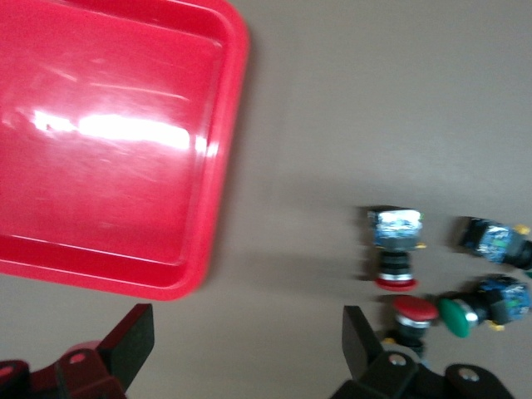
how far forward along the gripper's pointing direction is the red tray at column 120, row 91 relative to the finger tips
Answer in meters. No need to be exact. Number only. 0.14
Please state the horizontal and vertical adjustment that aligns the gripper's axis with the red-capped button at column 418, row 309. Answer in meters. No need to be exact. right 0.15 / down 0.05
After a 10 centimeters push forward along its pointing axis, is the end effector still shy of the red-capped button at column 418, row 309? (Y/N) Y
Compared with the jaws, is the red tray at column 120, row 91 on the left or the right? left
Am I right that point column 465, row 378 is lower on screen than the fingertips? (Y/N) Y
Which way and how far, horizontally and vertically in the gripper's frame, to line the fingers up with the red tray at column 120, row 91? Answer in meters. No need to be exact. left 0.12 / up 0.15
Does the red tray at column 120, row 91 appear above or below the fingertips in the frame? above
